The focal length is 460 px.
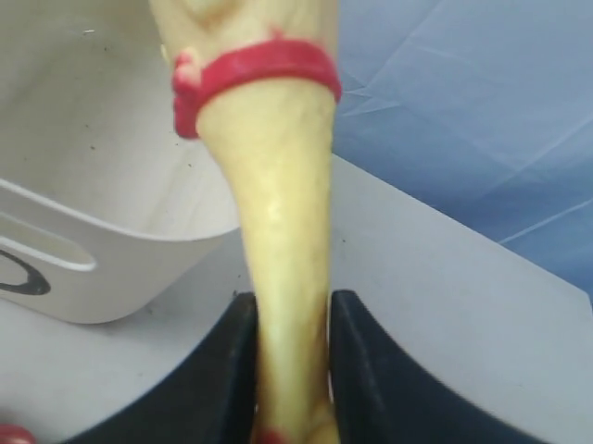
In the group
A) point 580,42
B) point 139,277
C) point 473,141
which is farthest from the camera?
point 473,141

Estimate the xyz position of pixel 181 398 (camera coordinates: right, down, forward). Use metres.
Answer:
(-0.018, 0.030, 0.071)

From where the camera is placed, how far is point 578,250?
2.196ft

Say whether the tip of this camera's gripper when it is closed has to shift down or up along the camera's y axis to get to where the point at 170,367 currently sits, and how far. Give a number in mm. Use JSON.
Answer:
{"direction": "down", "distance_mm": 67}

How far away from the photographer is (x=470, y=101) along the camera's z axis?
509mm

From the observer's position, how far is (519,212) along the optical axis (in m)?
0.63

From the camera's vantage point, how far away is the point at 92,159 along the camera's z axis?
1.022 feet

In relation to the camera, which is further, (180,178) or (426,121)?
(426,121)

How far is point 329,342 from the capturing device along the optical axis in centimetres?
10.5

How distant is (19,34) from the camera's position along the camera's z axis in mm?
310

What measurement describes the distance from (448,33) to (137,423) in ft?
1.56

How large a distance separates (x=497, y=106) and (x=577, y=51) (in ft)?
0.30

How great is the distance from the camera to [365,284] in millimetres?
387

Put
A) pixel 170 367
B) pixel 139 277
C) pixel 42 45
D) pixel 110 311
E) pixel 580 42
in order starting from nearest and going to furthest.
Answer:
1. pixel 139 277
2. pixel 110 311
3. pixel 170 367
4. pixel 42 45
5. pixel 580 42

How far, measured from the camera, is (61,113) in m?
0.32

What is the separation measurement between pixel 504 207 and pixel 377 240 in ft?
0.96

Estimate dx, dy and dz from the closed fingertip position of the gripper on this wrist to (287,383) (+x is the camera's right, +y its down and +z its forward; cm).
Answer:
(-0.1, 0.5, -2.6)

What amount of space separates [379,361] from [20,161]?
0.923ft

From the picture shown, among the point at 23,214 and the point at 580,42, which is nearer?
the point at 23,214

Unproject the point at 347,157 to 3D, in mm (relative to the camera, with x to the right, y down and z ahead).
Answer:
(71, -61, 614)

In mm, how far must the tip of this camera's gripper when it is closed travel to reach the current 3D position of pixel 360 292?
269

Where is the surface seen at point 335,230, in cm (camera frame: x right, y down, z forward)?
(3.6, 2.5, 40.0)

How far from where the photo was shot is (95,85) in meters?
0.34

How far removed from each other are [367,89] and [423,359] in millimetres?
300

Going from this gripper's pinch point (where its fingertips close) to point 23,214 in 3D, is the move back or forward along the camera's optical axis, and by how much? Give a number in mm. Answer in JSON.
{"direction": "forward", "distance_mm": 30}

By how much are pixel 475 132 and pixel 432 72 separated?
0.322 ft

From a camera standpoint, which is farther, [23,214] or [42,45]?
[42,45]
